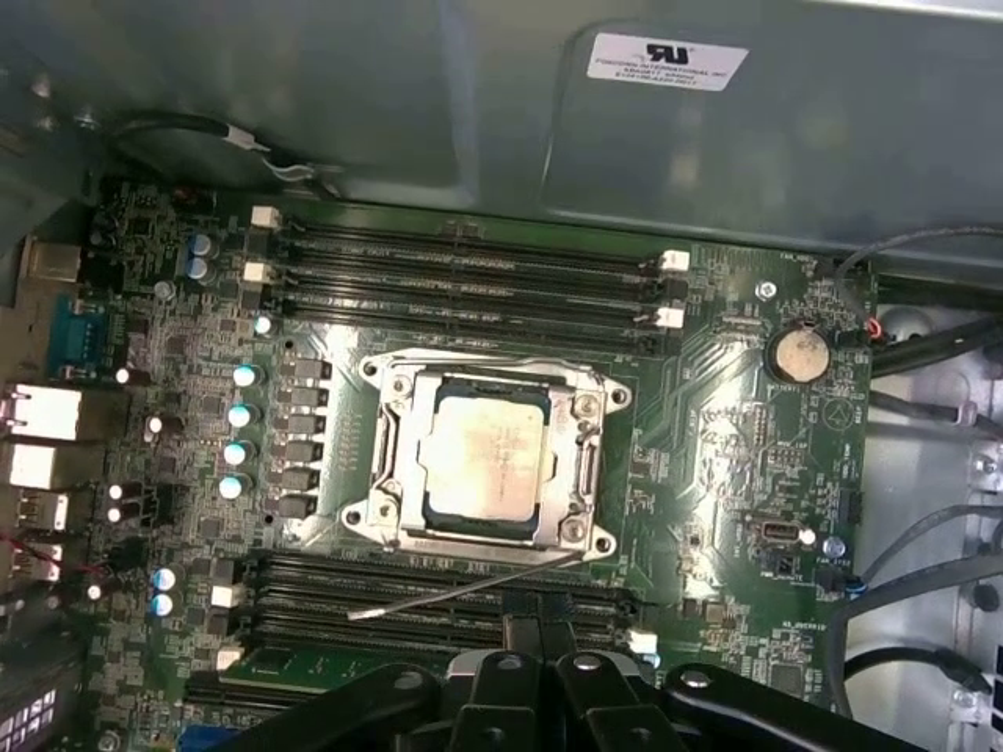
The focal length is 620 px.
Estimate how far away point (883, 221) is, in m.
0.20
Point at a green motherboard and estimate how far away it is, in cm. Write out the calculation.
Location: (729, 469)
Opposite edges: (107, 464), (858, 518)
Size in the image = sqrt((858 - 107)^2 + (518 - 464)^2) = 753 px
Actual size ≈ 28.7 cm
Distance = focal length * actual size / size in the image = 620 * 28.7 / 753 = 23.6 cm
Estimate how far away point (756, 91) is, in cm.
13.5
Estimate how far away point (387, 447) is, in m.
0.23
